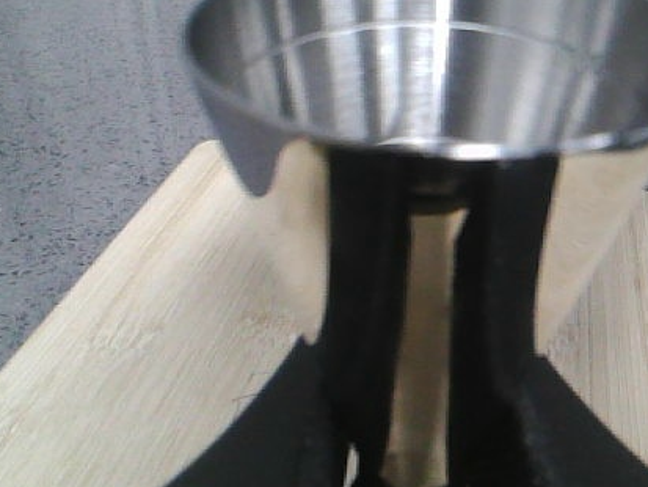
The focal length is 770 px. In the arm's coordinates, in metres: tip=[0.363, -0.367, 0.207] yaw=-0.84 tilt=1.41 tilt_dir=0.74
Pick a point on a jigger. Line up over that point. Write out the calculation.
Jigger: at (438, 93)
Spot straight below the gripper: (414, 361)
Error right in the picture ~ 0.004 m
Error up in the picture ~ 0.004 m
Picture right, in the arm's axes = (cos(yaw), sin(yaw)) = (cos(-0.84), sin(-0.84)) = (0.667, -0.745)
Picture up, in the arm's axes = (-sin(yaw), cos(yaw)) = (0.745, 0.667)
Move = error right * picture right + error up * picture up = 0.004 * (0.667, -0.745) + 0.004 * (0.745, 0.667) = (0.006, 0.000) m
New position = tip + move = (0.363, -0.367) + (0.006, 0.000) = (0.369, -0.367) m
Distance to move = sqrt(0.006**2 + 0.000**2) = 0.006 m
Already lined up (within 0.02 m)? 0.006 < 0.02, so yes
